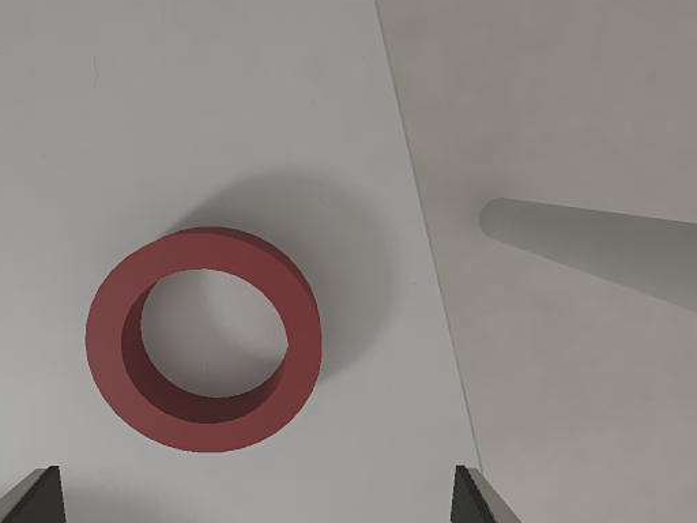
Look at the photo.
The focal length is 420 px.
- I'm wondering how far the spot at pixel (407, 188) is from the spot at pixel (272, 394). Answer in inches. Just the number.
= 4.6
- Q: distance between the spot at pixel (545, 67) and the spot at pixel (554, 372) in inches? Just the number.
= 26.1
- For this image, is the spot at pixel (554, 372) less than 21 inches away from the camera? Write 1 for yes and 0 for no.
= 0
- how far away is the spot at pixel (272, 394) from the camera in this shot
Answer in inches. Just the number.
= 7.8
- Would you say the spot at pixel (629, 309) is behind the spot at pixel (153, 97), depth-wise, from the camera's view? Write 1 for yes and 0 for no.
= 1
- Which of the spot at pixel (407, 188) and the spot at pixel (689, 207) is at the front, depth-wise?
= spot at pixel (407, 188)
